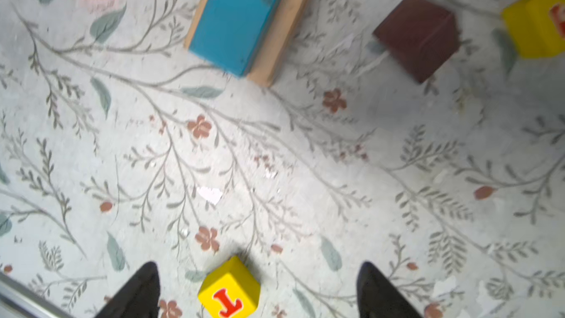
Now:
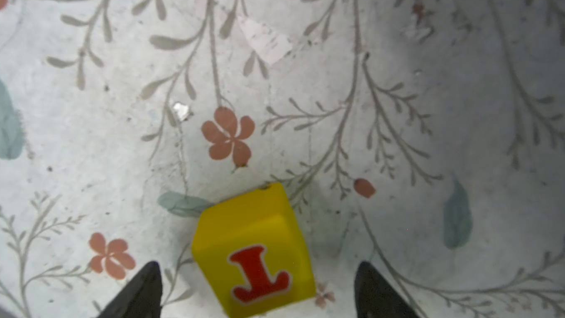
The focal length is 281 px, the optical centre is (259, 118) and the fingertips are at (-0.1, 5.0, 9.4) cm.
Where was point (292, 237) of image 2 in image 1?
[237, 281]
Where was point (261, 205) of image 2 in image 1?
[224, 267]
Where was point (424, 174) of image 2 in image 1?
[303, 235]
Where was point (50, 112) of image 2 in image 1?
[133, 245]
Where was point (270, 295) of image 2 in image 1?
[236, 312]
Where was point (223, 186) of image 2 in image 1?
[211, 263]
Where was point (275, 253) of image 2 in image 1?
[231, 290]
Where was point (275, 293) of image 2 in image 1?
[238, 310]
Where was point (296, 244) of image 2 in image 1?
[240, 284]
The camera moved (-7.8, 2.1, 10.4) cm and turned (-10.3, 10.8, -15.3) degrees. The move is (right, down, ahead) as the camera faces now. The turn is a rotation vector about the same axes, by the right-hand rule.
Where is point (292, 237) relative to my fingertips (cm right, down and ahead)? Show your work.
Same point in image 1: (237, 281)
Lens distortion: small
With the camera's turn undone = (237, 281) rotated by (10.3, -10.8, 15.3) degrees = (152, 208)
Shift in x = 152 - 292 = -140 px
Pixels from centre = 152 - 259 = -107 px
Depth = (focal length * move right - pixels from centre * move ahead) / shift = (281 * (-7.8) - (-107) * 10.4) / (-140) = (-2191.8 - (-1112.8)) / (-140) = -1079 / (-140) = 7.7 cm
Right of the camera: about 0.9 cm
Down from the camera: about 3.0 cm
Offset = (right, down, depth) - fingertips = (0.9, 3.0, 7.7) - (-0.1, 5.0, 9.4) = (1.0, -2.0, -1.7) cm
Between the fingers? no
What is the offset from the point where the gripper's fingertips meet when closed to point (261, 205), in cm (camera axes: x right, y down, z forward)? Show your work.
Same point in image 1: (224, 267)
Lens distortion: small
With the camera's turn undone = (224, 267) rotated by (10.3, -10.8, 15.3) degrees = (142, 193)
Shift in x = 142 - 261 = -119 px
Pixels from centre = 142 - 259 = -117 px
Depth = (focal length * move right - pixels from centre * move ahead) / shift = (281 * (-7.8) - (-117) * 10.4) / (-119) = (-2191.8 - (-1216.8)) / (-119) = -975 / (-119) = 8.2 cm
Right of the camera = (x - centre x) * depth / focal length = (261 - 259) * 8.2 / 281 = 0.1 cm
Down from the camera = (y - centre y) * depth / focal length = (205 - 118) * 8.2 / 281 = 2.5 cm
Offset = (right, down, depth) - fingertips = (0.1, 2.5, 8.2) - (-0.1, 5.0, 9.4) = (0.2, -2.5, -1.2) cm
Between the fingers? no
